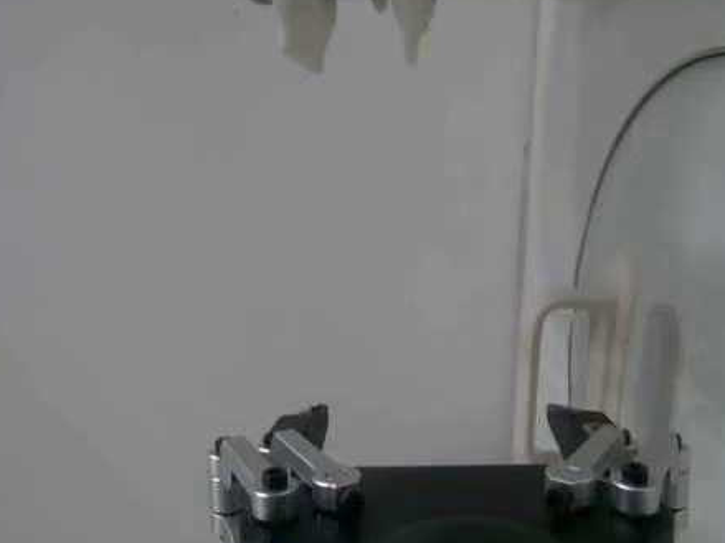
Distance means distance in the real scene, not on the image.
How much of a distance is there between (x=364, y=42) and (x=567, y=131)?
258mm

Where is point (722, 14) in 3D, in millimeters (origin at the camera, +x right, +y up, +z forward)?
(148, 106, 215)

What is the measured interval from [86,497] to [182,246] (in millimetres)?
355

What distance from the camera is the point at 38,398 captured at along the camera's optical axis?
68.9cm

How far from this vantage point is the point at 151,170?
0.627 metres

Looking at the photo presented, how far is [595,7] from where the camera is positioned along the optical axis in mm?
382

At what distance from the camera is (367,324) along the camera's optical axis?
642mm

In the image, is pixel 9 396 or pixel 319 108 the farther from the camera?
pixel 9 396

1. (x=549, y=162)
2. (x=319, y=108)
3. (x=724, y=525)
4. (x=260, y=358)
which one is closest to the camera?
(x=724, y=525)

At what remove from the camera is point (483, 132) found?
59.6 cm

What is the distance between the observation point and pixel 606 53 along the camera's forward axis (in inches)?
13.97

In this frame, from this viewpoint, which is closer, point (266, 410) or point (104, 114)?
point (104, 114)

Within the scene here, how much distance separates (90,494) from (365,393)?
1.249ft

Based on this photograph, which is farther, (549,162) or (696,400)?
(549,162)

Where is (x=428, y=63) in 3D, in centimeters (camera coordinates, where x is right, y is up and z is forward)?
(7.2, 22.4, 59.1)

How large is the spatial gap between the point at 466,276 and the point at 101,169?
0.425 metres

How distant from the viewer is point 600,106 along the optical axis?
1.188 ft

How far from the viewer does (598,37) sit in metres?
0.372

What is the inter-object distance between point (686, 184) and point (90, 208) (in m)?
0.604

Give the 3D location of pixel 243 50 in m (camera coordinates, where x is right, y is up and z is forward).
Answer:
(-0.126, 0.236, 0.603)

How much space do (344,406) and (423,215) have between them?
9.80 inches

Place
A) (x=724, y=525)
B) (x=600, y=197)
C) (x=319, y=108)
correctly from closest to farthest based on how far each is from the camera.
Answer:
(x=724, y=525), (x=600, y=197), (x=319, y=108)

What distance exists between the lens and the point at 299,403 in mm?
665
